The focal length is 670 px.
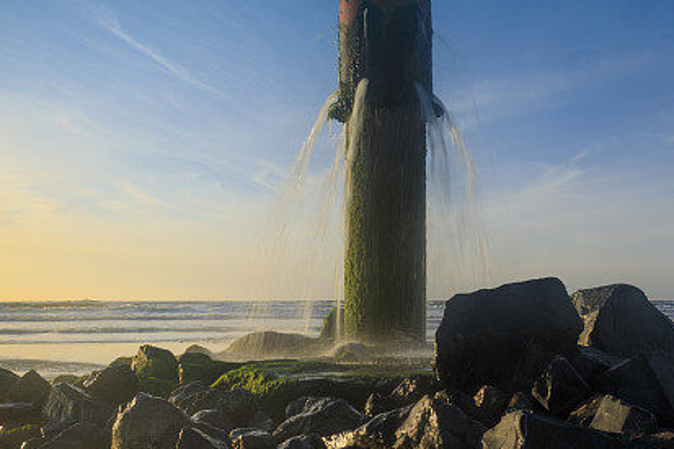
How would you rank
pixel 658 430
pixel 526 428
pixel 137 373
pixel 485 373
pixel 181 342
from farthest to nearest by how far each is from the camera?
pixel 181 342 > pixel 137 373 > pixel 485 373 > pixel 658 430 > pixel 526 428

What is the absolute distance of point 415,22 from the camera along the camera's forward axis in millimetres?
5984

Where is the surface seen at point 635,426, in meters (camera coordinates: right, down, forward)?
(1.39, 0.94, 2.91)

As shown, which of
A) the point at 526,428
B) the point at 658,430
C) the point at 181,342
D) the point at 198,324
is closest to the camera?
the point at 526,428

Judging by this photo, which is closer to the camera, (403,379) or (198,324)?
(403,379)

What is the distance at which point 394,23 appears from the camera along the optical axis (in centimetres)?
596

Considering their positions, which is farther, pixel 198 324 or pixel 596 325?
pixel 198 324

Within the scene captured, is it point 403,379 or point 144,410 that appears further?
point 403,379

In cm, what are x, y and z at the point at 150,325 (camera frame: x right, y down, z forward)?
(-741, 415, 2770)

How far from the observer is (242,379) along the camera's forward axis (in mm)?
5407

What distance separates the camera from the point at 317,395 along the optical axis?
465cm

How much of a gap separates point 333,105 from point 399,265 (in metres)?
1.72

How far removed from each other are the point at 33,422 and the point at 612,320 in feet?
16.3

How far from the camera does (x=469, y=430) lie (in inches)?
120

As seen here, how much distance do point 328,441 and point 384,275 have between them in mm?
2381

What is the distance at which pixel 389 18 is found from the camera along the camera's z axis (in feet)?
19.6

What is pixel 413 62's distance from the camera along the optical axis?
19.6 feet

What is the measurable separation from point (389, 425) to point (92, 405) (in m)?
3.06

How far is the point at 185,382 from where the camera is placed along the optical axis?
616 centimetres

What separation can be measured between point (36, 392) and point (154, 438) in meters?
3.64

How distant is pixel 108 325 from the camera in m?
27.5

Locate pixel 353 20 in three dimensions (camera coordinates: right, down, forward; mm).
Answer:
(174, -1846, 6184)

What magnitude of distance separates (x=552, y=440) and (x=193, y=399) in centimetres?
339
